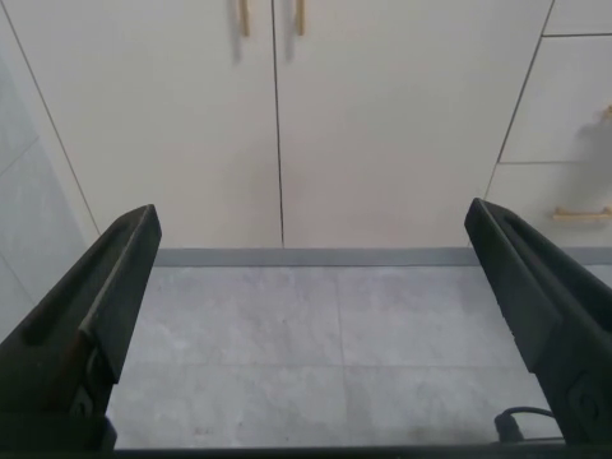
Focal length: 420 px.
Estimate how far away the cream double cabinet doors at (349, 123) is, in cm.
76.9
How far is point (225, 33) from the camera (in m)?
0.650
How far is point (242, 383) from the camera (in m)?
0.828
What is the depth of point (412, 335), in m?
0.906
